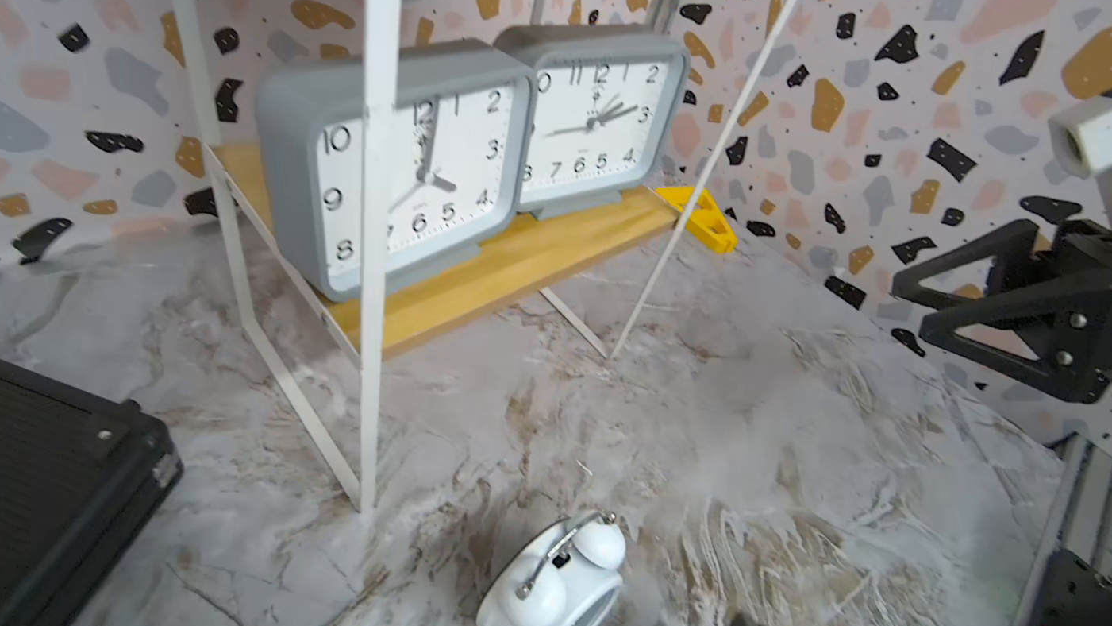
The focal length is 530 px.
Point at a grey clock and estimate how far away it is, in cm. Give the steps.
Position in the image: (611, 72)
Endpoints: (588, 26), (612, 200)
Apparent span = sqrt((612 - 588)^2 + (200 - 26)^2) = 176 px
True span: about 11.5 cm
Distance = focal length * true span / apparent span = 530 * 11.5 / 176 = 34.6 cm
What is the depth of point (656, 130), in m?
0.391
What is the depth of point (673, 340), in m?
0.577
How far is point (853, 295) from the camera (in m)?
0.752
